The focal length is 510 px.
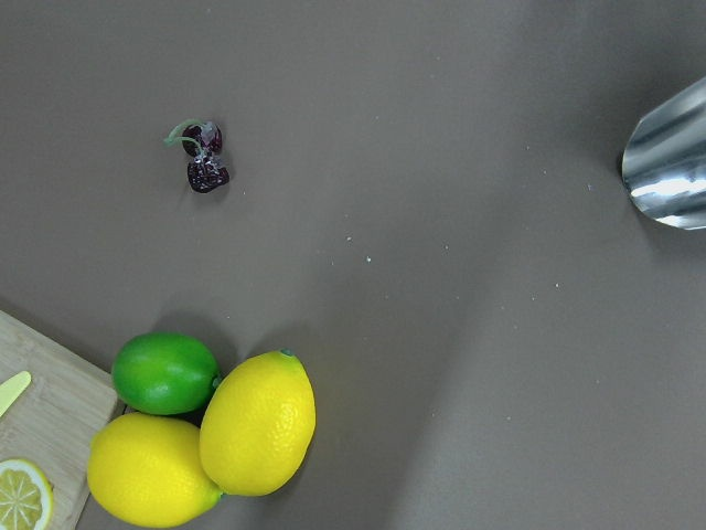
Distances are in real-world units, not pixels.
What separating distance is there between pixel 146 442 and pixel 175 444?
0.058 ft

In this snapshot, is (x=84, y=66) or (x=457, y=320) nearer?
(x=457, y=320)

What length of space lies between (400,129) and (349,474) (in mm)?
228

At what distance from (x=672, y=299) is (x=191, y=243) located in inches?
12.28

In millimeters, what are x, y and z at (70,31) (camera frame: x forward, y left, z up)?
(396, 222, 181)

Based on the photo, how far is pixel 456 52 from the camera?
1.080 feet

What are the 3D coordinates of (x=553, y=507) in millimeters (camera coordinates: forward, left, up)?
(306, -120, -147)

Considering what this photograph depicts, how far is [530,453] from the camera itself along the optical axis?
1.018 ft

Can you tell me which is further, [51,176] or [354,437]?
[51,176]

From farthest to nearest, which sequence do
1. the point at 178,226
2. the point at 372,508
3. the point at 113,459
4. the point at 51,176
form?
the point at 51,176 > the point at 178,226 > the point at 372,508 > the point at 113,459

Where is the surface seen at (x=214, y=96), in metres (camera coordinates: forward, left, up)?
(0.366, 0.100, 0.120)

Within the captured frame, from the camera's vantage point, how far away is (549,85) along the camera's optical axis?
316mm

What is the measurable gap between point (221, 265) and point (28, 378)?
0.542 feet

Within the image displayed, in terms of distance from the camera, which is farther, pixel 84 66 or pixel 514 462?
pixel 84 66

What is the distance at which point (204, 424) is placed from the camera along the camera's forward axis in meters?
0.304

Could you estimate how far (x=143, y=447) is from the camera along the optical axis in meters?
0.310

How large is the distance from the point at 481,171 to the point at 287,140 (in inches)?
5.23

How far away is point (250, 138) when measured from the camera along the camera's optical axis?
359mm

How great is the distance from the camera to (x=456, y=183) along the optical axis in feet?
1.070

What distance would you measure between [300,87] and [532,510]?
31.0 centimetres

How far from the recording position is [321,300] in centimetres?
34.3

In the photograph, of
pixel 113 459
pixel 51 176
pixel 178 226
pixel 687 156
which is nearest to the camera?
pixel 687 156

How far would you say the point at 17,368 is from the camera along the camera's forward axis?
0.374m
